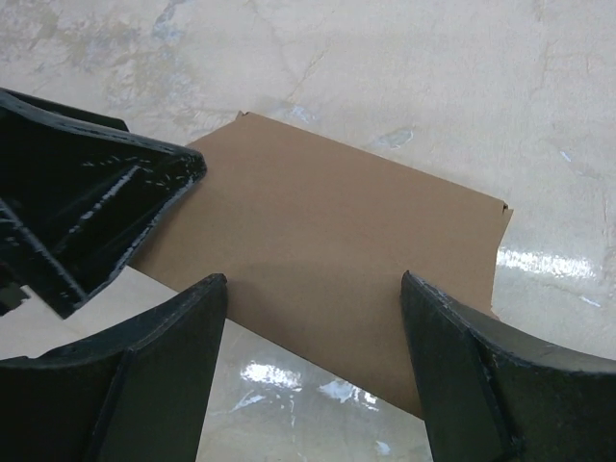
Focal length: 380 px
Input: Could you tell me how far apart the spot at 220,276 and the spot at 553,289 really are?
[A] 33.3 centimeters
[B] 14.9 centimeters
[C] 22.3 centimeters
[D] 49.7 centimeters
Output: C
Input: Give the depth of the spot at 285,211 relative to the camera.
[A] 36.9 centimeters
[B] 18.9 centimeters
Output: B
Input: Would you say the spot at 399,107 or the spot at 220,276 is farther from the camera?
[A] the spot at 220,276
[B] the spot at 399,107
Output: B
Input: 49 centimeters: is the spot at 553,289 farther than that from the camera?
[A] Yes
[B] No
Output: B
